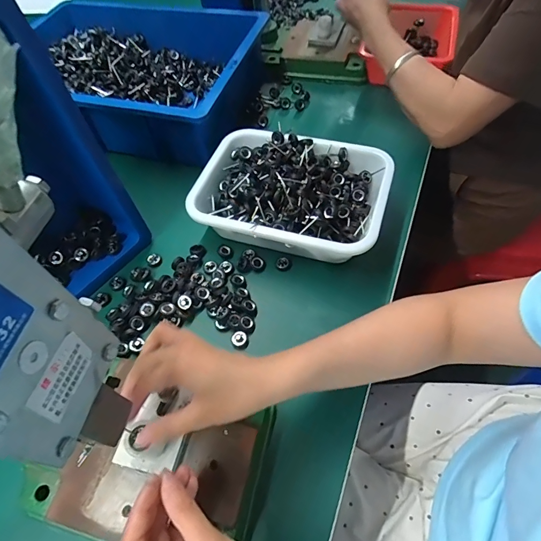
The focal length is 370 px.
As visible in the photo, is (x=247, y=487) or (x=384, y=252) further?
(x=384, y=252)

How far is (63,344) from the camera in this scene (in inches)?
7.48

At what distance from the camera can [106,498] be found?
12.97 inches

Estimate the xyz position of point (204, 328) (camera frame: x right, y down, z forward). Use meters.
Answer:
(-0.080, 0.071, 0.454)

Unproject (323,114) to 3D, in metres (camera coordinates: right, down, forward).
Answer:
(0.098, -0.288, 0.688)

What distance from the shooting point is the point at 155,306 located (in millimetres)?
456

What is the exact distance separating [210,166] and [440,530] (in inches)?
20.76

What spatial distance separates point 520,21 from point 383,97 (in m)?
0.25

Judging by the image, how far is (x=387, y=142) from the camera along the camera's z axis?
61.0cm

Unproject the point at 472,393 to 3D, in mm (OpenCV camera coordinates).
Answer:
(280, 170, 515)

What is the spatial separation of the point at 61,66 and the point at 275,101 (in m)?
0.38

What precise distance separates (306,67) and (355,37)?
0.10m

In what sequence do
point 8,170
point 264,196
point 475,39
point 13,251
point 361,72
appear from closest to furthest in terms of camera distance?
point 13,251, point 8,170, point 264,196, point 475,39, point 361,72

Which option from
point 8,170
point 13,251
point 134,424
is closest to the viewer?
point 13,251

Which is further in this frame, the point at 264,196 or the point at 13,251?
the point at 264,196

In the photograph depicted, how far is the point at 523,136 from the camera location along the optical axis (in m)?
0.60

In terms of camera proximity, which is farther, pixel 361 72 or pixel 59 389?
pixel 361 72

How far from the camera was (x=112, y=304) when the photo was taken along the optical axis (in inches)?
18.90

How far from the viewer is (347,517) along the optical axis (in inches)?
17.40

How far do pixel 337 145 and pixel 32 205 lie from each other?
0.40 meters

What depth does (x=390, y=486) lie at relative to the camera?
47.3 centimetres

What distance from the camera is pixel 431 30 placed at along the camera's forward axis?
2.349 ft

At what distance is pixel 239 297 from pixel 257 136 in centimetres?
24.3
